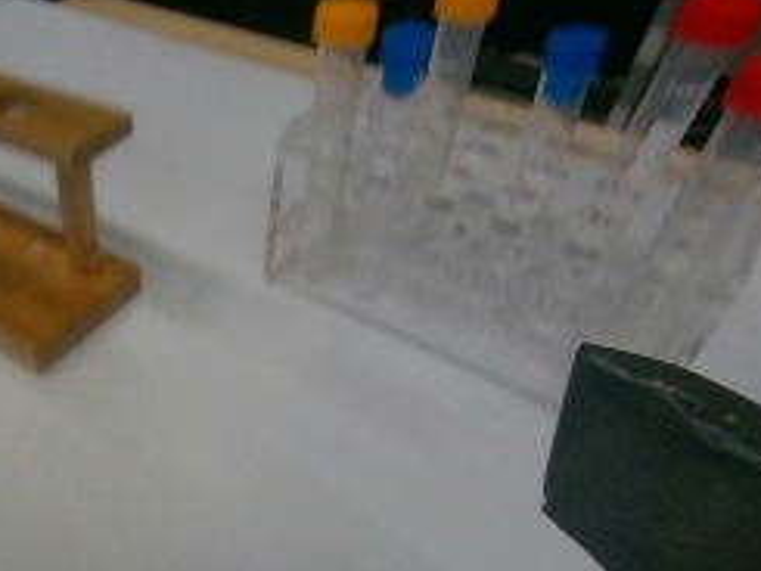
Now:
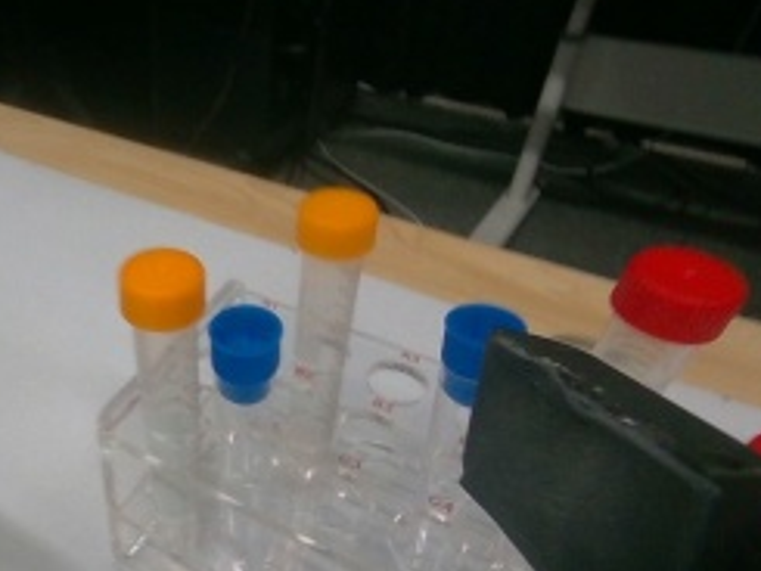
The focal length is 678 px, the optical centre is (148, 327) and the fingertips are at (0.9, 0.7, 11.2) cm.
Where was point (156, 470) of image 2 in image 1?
[318, 178]
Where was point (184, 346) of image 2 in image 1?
[356, 65]
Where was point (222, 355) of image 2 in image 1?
[391, 49]
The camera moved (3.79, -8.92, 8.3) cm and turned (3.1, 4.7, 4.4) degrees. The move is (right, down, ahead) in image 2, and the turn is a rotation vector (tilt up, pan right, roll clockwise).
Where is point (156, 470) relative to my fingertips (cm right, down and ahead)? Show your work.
Match in image 1: (318, 178)
Lens distortion: small
Without the rotation = (318, 178) rotated by (-3.1, -4.7, -4.4) degrees = (248, 208)
Disparity in y = 208 - 470 = -262 px
Pixels from centre = 208 - 327 = -119 px
Depth = (focal length · move down - pixels from centre · move ahead) / disparity = (678 · (-8.92) - (-119) · 8.3) / (-262) = (-6047.76 - (-987.7)) / (-262) = -5060.06 / (-262) = 19.3 cm
Right of the camera = (x - centre x) · depth / focal length = (156 - 148) · 19.3 / 678 = 0.2 cm
Down from the camera = (y - centre y) · depth / focal length = (470 - 327) · 19.3 / 678 = 4.1 cm
Offset = (right, down, depth) - fingertips = (0.2, 4.1, 19.3) - (0.9, 0.7, 11.2) = (-0.7, 3.4, 8.1) cm
Between the fingers? no
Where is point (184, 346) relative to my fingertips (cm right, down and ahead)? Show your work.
Match in image 1: (356, 65)
Lens distortion: small
Without the rotation = (356, 65) rotated by (-3.1, -4.7, -4.4) degrees = (275, 99)
Disparity in y = 99 - 346 = -247 px
Pixels from centre = 99 - 327 = -228 px
Depth = (focal length · move down - pixels from centre · move ahead) / disparity = (678 · (-8.92) - (-228) · 8.3) / (-247) = (-6047.76 - (-1892.4)) / (-247) = -4155.36 / (-247) = 16.8 cm
Right of the camera = (x - centre x) · depth / focal length = (184 - 148) · 16.8 / 678 = 0.9 cm
Down from the camera = (y - centre y) · depth / focal length = (346 - 327) · 16.8 / 678 = 0.5 cm
Offset = (right, down, depth) - fingertips = (0.9, 0.5, 16.8) - (0.9, 0.7, 11.2) = (0.0, -0.2, 5.6) cm
Between the fingers? no
